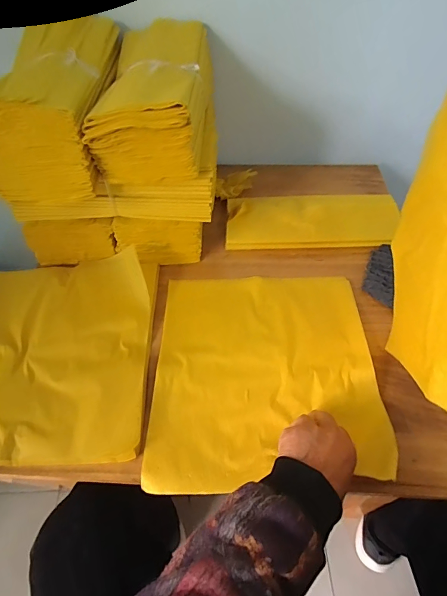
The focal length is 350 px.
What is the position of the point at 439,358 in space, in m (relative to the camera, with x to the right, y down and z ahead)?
(0.207, 0.058, 0.340)

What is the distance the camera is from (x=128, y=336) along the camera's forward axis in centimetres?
52.1

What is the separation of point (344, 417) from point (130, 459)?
265mm

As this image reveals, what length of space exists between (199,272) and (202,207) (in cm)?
11.2

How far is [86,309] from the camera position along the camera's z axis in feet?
1.812

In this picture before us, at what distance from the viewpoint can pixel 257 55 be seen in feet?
4.504

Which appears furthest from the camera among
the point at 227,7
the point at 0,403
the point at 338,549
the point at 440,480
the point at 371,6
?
the point at 227,7

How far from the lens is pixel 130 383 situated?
47.6cm

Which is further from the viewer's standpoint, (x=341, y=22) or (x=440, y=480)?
(x=341, y=22)

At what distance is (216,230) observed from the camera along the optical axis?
674 mm

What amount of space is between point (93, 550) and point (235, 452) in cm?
17.9

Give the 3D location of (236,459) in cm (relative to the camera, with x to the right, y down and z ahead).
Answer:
(1.5, 19.2, 42.2)

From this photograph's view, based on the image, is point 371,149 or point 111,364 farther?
point 371,149

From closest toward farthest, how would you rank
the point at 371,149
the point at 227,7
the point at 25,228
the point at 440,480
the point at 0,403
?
1. the point at 440,480
2. the point at 0,403
3. the point at 25,228
4. the point at 227,7
5. the point at 371,149

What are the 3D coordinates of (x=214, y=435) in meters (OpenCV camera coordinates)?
(-0.011, 0.171, 0.440)

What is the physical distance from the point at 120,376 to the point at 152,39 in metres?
0.548

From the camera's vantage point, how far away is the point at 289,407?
1.504 feet

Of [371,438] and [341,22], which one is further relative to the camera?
[341,22]

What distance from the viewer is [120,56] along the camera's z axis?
0.583 metres

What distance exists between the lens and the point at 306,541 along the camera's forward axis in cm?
27.6

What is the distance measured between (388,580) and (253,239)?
27.45 inches

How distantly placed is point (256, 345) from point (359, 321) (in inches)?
6.12

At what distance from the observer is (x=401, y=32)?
1.159 metres
